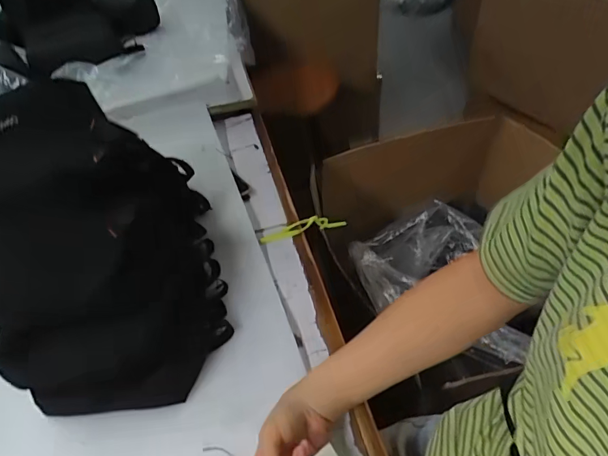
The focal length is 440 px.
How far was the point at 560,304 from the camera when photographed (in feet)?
1.017

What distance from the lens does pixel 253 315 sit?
0.556 metres

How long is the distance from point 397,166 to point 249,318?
722 mm

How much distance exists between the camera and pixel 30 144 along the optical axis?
1.449 ft

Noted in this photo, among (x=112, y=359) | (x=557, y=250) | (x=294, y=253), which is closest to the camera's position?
(x=557, y=250)

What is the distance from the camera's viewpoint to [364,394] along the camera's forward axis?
43.6 centimetres

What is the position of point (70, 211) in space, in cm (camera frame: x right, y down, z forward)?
(-21.7, -1.5, 41.0)

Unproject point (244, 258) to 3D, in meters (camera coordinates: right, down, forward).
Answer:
(-0.082, 0.042, 0.608)

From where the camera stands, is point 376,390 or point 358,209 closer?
point 376,390

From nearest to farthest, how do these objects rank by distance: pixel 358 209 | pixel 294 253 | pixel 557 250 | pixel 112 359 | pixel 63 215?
pixel 557 250, pixel 63 215, pixel 112 359, pixel 294 253, pixel 358 209

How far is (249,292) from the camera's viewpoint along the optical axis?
57.9cm

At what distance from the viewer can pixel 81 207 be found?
1.355 feet

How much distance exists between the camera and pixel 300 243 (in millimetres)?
652

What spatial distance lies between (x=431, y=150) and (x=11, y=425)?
1.060 meters

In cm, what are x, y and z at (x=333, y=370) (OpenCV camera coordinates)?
(2.9, 14.0, 43.4)

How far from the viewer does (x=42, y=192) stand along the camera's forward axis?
40.8 cm

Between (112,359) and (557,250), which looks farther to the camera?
(112,359)

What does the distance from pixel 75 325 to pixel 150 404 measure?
11.9cm

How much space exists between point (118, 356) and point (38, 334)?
7.6cm

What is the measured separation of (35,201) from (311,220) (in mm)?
370

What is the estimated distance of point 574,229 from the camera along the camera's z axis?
29.3 centimetres

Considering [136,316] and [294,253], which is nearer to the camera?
[136,316]

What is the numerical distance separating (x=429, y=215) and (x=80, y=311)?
80.9cm
